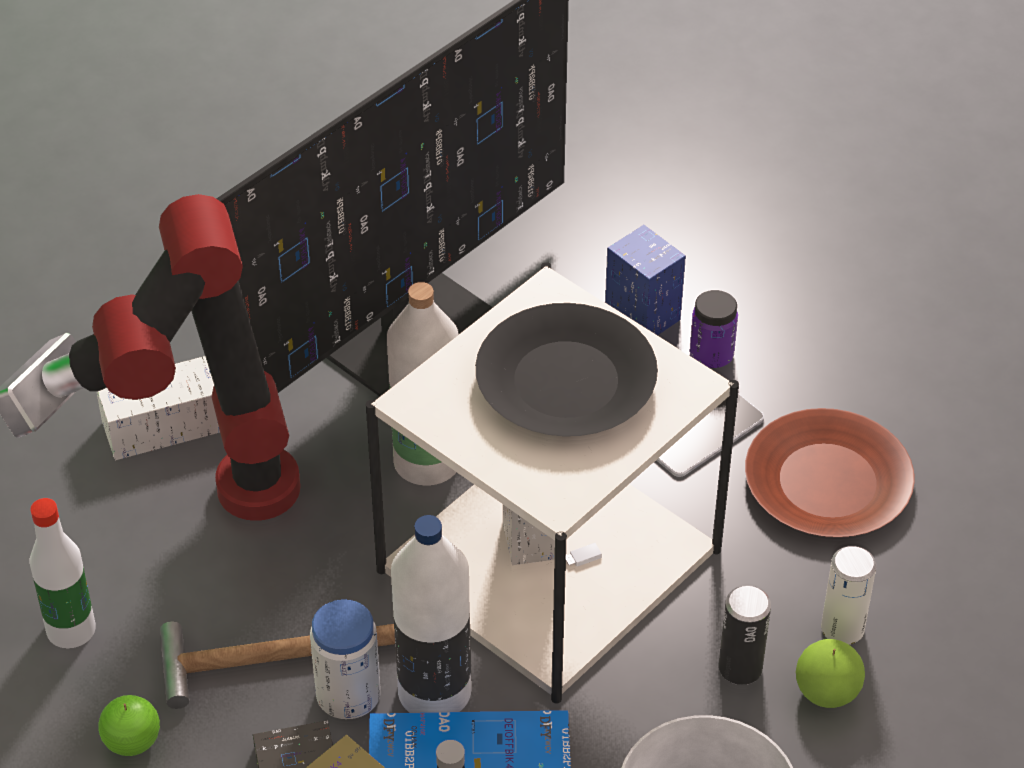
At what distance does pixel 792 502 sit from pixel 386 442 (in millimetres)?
533

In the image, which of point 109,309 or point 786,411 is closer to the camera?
point 109,309

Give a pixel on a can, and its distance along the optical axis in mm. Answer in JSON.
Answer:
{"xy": [744, 635], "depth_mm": 2749}

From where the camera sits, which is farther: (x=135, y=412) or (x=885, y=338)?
(x=885, y=338)

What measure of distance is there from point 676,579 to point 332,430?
0.510 metres

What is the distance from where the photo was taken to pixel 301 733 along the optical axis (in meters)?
2.746

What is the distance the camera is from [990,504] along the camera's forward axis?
301.8 centimetres

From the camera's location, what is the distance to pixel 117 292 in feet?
10.738

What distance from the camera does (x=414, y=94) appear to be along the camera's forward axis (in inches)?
114.70

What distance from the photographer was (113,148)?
3.475 meters

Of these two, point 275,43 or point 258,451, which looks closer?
point 258,451

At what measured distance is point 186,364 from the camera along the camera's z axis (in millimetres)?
3078

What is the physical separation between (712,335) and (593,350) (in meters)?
0.395

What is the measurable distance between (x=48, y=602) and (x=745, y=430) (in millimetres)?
927

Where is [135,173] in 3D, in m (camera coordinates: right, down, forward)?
(-0.549, -0.307, 3.438)

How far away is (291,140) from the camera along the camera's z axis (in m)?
3.487

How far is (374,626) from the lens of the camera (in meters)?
2.730

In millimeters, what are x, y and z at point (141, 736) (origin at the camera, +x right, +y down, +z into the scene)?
(-427, 407, 2719)
